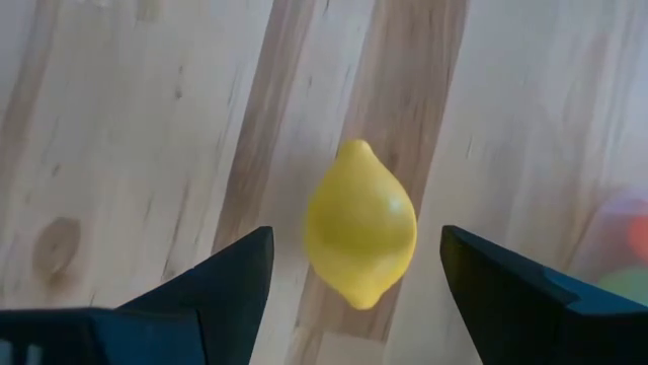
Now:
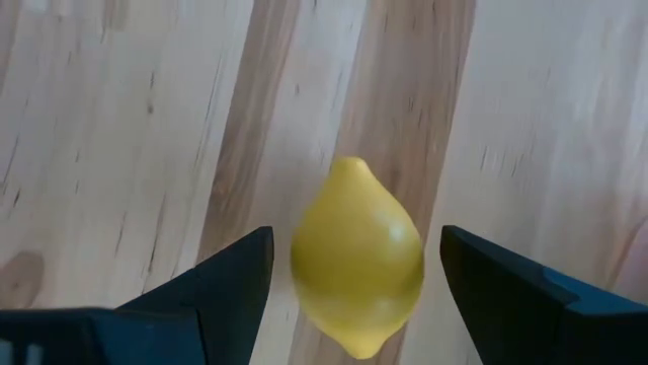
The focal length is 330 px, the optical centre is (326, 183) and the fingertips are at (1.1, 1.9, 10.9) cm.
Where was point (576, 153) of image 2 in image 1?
[546, 150]
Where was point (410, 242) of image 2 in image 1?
[406, 213]
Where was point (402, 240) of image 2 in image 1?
[399, 211]
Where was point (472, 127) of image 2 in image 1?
[459, 122]
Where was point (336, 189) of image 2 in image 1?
[344, 166]
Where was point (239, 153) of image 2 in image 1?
[257, 136]
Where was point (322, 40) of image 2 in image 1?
[333, 38]
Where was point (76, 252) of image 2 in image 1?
[108, 222]
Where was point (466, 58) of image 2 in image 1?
[456, 60]
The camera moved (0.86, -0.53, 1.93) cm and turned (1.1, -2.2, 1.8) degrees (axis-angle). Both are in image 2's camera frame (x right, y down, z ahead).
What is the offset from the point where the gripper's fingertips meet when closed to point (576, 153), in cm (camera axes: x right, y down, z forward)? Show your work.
Match in image 1: (546, 150)
Lens distortion: small
With the camera's turn undone = (546, 150) rotated by (-1.1, 2.2, -1.8) degrees = (563, 148)
Parallax in x = 563 - 576 = -13 px
Pixels from centre = 563 - 326 = 237 px
Depth = (focal length · move right - pixels from centre · move ahead) / parallax = (330 · 0.86 - 237 · 1.93) / (-13) = (283.8 - 457.41) / (-13) = -173.61 / (-13) = 13.4 cm
Right of the camera = (x - centre x) · depth / focal length = (576 - 326) · 13.4 / 330 = 10.2 cm
Down from the camera = (y - centre y) · depth / focal length = (153 - 183) · 13.4 / 330 = -1.2 cm
Offset = (right, down, depth) - fingertips = (10.2, -1.2, 13.4) - (1.1, 1.9, 10.9) = (9.1, -3.1, 2.5) cm
Between the fingers? no
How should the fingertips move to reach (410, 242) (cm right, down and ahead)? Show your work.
Match in image 1: (406, 213)
Lens distortion: small
With the camera's turn undone = (406, 213) rotated by (-1.1, 2.2, -1.8) degrees = (421, 217)
Parallax in y = 217 - 242 = -25 px
Pixels from centre = 217 - 183 = 34 px
Depth = (focal length · move down - pixels from centre · move ahead) / parallax = (330 · (-0.53) - 34 · 1.93) / (-25) = (-174.9 - 65.62) / (-25) = -240.52 / (-25) = 9.6 cm
Right of the camera = (x - centre x) · depth / focal length = (410 - 326) · 9.6 / 330 = 2.4 cm
Down from the camera = (y - centre y) · depth / focal length = (242 - 183) · 9.6 / 330 = 1.7 cm
Offset = (right, down, depth) - fingertips = (2.4, 1.7, 9.6) - (1.1, 1.9, 10.9) = (1.3, -0.2, -1.3) cm
Between the fingers? yes
